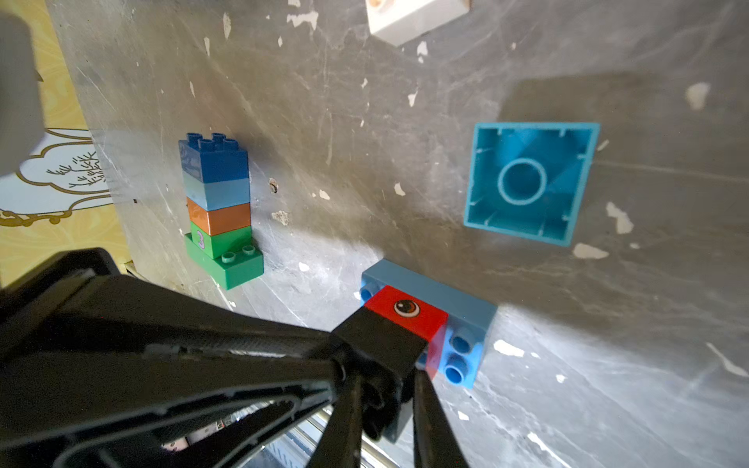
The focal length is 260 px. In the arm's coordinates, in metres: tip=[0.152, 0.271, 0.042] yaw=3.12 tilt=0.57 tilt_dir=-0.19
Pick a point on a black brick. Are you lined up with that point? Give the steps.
Black brick: pixel (381, 344)
Where the gripper would land: (384, 385)
Gap right in the image ≈ -0.001 m
Gap up in the image ≈ 0.016 m
Image right, in the arm's axes = (cos(yaw), sin(yaw)) = (cos(3.12), sin(3.12)) = (-1.000, 0.022)
Image up, in the arm's axes = (-sin(yaw), cos(yaw)) = (-0.022, -1.000)
Move = gap right × image right + gap up × image up = -0.001 × (-1.000, 0.022) + 0.016 × (-0.022, -1.000) = (0.001, -0.016) m
New position = tip + move = (0.152, 0.271) + (0.001, -0.016) = (0.153, 0.255) m
Distance to move = √(0.001² + (-0.016)²) = 0.016 m
Lined up (within 0.02 m)? 0.016 < 0.02, so yes
